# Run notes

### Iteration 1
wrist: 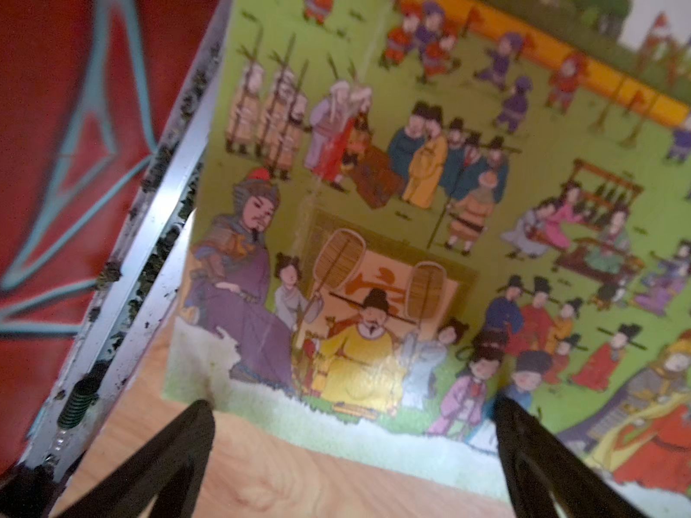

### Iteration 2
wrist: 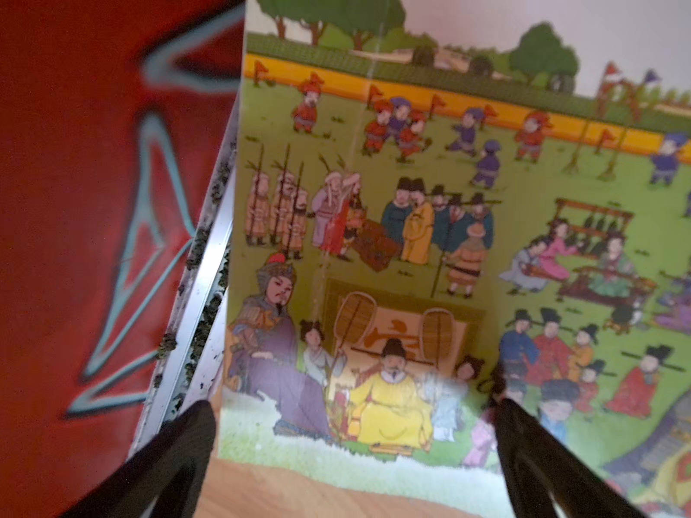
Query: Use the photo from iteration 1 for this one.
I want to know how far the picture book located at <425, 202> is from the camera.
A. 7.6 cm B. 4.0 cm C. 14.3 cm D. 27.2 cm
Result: A.
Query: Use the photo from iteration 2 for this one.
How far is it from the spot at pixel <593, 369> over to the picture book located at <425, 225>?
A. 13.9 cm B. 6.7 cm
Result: B.
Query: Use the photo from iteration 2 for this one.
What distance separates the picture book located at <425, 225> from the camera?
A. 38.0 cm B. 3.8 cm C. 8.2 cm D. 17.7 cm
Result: C.
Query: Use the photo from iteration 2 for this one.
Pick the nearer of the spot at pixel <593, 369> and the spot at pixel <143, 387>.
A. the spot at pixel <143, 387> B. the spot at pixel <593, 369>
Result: B.
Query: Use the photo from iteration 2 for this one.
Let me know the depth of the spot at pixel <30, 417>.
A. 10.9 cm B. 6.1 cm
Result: A.
